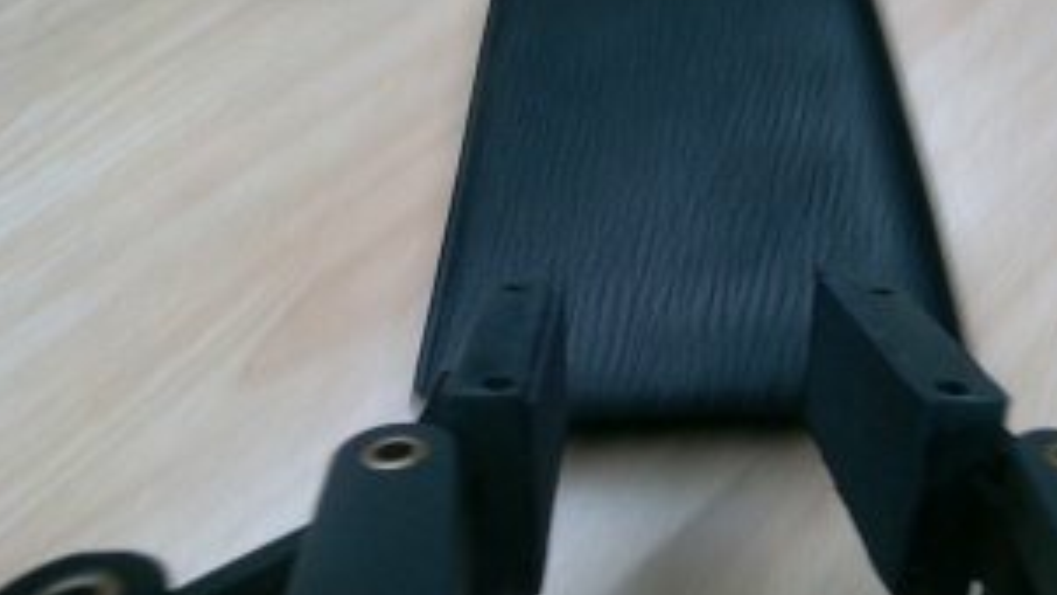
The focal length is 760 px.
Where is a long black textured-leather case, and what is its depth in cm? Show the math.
Location: (691, 169)
Edges: (467, 143), (908, 143)
Size in the image = 908 - 467 = 441 px
Actual size ~ 9.6 cm
Distance from the camera = focal length * actual size / size in the image = 760 * 9.6 / 441 = 16.5 cm
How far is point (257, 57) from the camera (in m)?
0.217
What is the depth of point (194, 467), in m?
0.145
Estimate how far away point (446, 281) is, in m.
0.152
